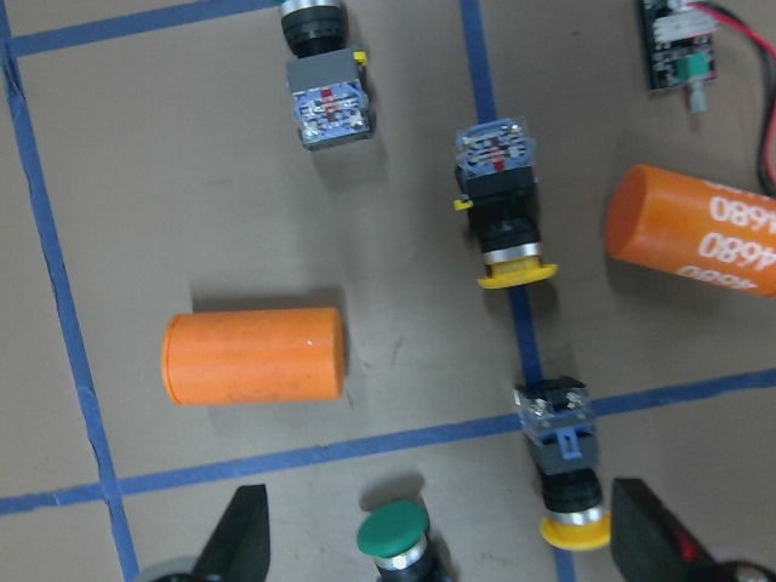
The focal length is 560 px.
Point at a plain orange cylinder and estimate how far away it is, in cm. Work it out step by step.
Location: (279, 354)
Endpoints: (250, 312), (254, 401)
Apparent size = sqrt((254 - 250)^2 + (401 - 312)^2) = 89 px
True size ≈ 4.3 cm
Depth = focal length * true size / apparent size = 560 * 4.3 / 89 = 27.1 cm
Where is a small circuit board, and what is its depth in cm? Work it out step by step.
Location: (677, 30)
Endpoints: (644, 46), (712, 35)
Apparent size = sqrt((712 - 644)^2 + (46 - 35)^2) = 69 px
True size ≈ 3.5 cm
Depth = focal length * true size / apparent size = 560 * 3.5 / 69 = 28.4 cm
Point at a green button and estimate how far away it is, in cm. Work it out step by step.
Location: (397, 526)
Endpoints: (363, 551), (421, 508)
Apparent size = sqrt((421 - 363)^2 + (551 - 508)^2) = 72 px
True size ≈ 3.8 cm
Depth = focal length * true size / apparent size = 560 * 3.8 / 72 = 29.6 cm
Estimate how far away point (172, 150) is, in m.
0.29
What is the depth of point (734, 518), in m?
0.31
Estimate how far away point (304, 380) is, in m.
0.26
